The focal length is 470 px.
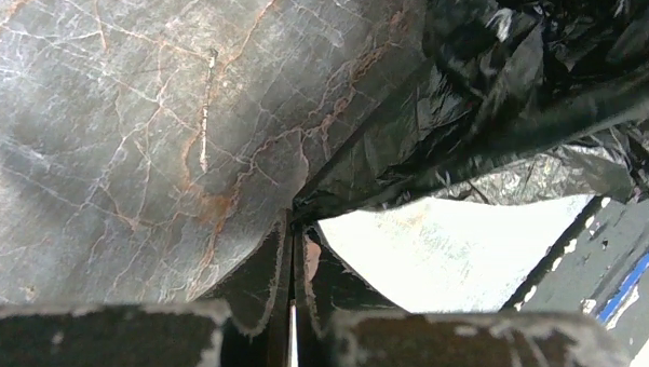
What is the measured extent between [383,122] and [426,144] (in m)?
0.014

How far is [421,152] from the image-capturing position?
5.57 inches

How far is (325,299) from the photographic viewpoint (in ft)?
0.263

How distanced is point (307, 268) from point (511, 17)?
9.3 cm

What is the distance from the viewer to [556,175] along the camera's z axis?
0.151m

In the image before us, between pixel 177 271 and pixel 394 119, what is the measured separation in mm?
80

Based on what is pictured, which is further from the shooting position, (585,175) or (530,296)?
(530,296)

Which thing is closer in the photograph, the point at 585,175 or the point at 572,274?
the point at 585,175

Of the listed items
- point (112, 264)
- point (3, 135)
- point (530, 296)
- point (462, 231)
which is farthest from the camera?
point (530, 296)

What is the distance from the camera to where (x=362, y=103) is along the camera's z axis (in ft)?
0.519

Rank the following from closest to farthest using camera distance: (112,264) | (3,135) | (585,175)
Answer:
(3,135), (112,264), (585,175)

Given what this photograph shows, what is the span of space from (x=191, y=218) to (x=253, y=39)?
2.20 inches

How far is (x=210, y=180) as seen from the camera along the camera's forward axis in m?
0.137

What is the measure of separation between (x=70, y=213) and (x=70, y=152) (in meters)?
0.016

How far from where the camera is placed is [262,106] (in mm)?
140

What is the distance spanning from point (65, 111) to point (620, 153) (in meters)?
0.160

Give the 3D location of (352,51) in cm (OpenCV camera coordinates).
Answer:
(0.9, -4.3, 15.2)

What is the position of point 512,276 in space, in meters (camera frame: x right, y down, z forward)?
(0.087, 0.043, 0.222)

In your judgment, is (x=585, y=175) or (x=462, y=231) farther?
(x=462, y=231)

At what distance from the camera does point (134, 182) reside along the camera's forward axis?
126 mm

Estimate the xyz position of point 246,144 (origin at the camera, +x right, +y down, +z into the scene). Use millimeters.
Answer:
(-24, -12, 141)

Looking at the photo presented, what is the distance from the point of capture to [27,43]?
106 millimetres

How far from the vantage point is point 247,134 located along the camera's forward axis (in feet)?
0.459
